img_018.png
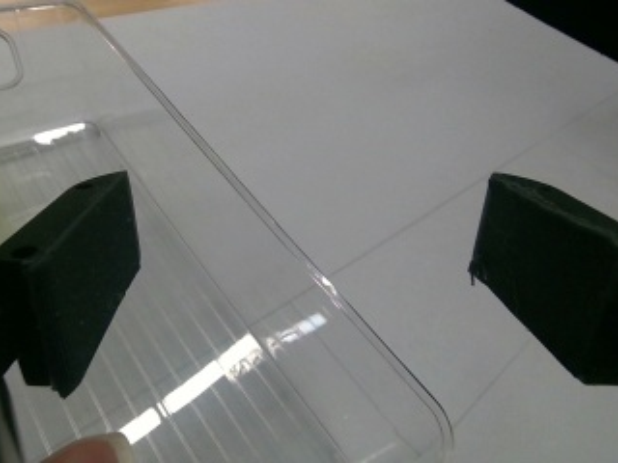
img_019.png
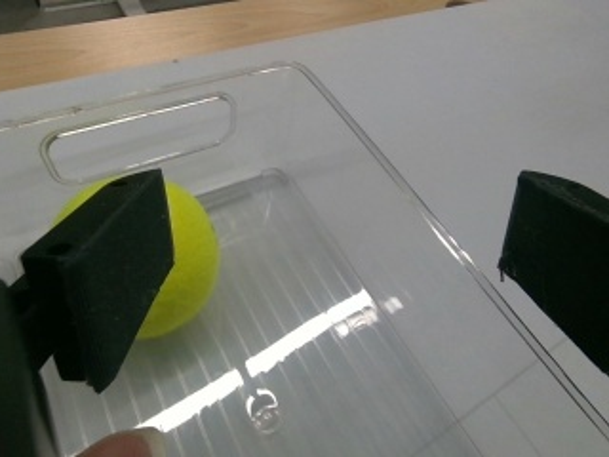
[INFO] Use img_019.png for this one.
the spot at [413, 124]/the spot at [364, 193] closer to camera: The spot at [364, 193]
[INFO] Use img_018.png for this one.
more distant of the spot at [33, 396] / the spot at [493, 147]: The spot at [493, 147]
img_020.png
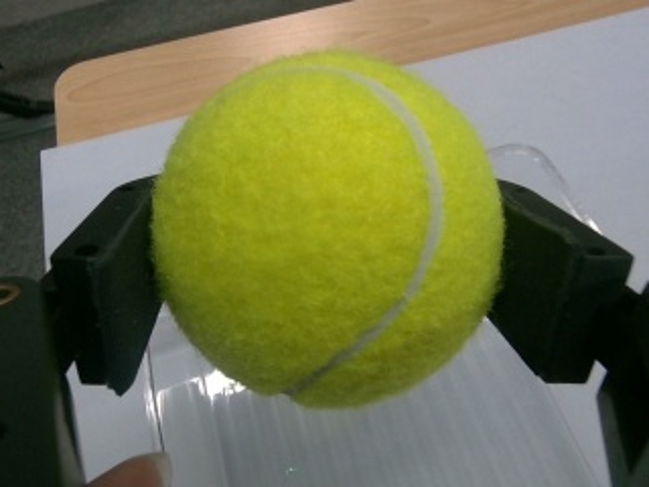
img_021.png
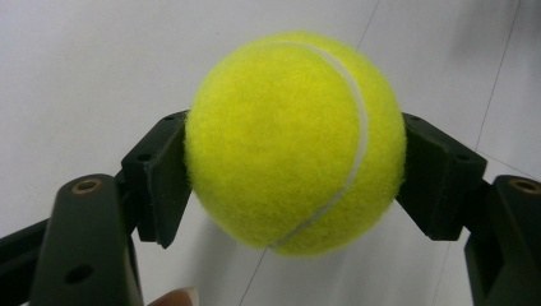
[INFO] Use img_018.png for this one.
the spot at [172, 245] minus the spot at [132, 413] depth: 5.5 cm
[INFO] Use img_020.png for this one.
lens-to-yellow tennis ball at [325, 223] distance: 5.9 cm
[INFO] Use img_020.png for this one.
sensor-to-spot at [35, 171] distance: 105.0 cm
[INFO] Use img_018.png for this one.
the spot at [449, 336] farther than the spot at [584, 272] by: 15.0 cm
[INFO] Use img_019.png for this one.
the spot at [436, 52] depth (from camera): 37.2 cm
